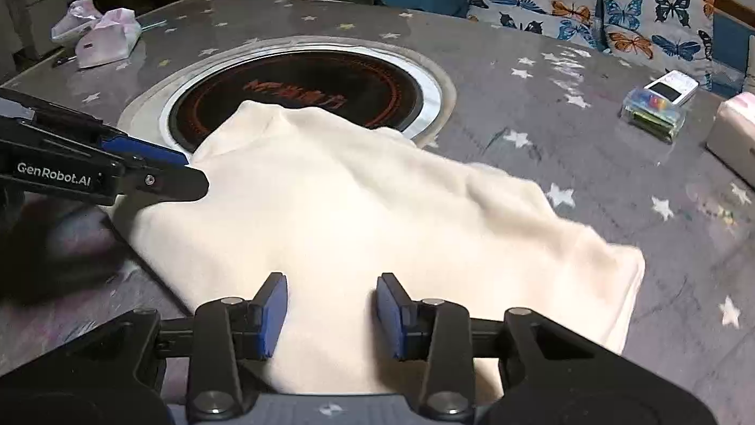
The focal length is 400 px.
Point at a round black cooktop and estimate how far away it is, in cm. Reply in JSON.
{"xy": [364, 89], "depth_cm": 37.4}
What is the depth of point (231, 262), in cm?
16.4
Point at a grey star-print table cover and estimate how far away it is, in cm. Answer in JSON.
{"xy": [537, 106], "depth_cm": 32.8}
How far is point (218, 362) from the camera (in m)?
0.066
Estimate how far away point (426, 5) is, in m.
1.336
